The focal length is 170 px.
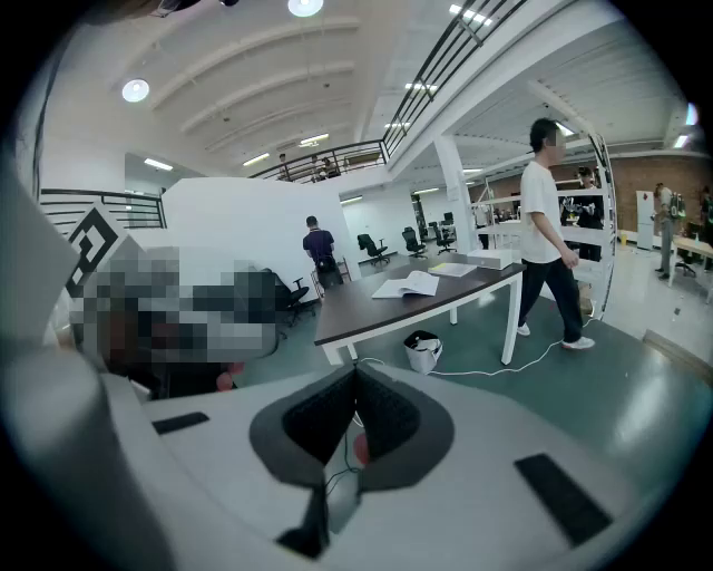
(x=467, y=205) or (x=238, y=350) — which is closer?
(x=238, y=350)

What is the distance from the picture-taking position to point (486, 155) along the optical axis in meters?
3.221

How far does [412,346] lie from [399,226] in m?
5.249

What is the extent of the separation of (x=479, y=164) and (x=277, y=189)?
5.292 m

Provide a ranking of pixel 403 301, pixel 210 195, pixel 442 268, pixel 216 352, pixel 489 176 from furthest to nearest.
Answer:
pixel 210 195 > pixel 489 176 > pixel 442 268 > pixel 403 301 > pixel 216 352

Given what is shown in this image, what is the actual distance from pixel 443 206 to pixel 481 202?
13.588ft

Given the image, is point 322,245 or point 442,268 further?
point 322,245

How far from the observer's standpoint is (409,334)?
5.786 ft

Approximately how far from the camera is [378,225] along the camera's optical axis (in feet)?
18.534

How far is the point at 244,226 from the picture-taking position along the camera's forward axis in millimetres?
2841

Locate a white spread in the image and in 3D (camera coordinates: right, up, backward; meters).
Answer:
(408, 284), at (0.275, -0.011, -0.868)

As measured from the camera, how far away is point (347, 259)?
3.312 m

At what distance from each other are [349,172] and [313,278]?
3.458 meters

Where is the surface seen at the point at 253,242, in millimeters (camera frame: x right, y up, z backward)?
(-2003, 784, -2943)

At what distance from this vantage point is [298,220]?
3024 millimetres

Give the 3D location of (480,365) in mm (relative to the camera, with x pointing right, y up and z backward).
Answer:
(967, -642, -1060)

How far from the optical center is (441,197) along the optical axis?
5.441 m

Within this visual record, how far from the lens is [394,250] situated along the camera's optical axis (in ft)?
19.442
